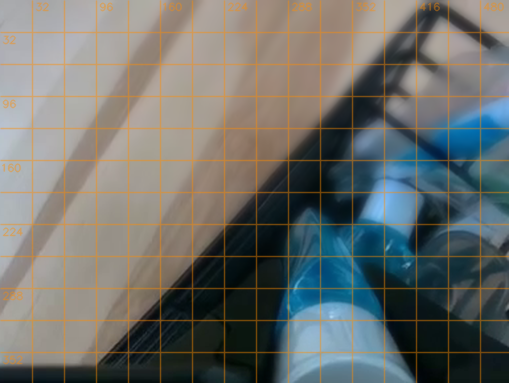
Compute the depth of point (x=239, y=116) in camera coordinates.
22.6 cm.
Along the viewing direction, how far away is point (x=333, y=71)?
23.3 cm.
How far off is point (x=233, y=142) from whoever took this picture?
22.2 cm.
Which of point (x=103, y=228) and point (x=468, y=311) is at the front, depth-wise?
Point (x=468, y=311).
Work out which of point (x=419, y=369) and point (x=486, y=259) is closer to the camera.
Point (x=419, y=369).
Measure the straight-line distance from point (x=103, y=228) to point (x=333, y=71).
14.4 cm.
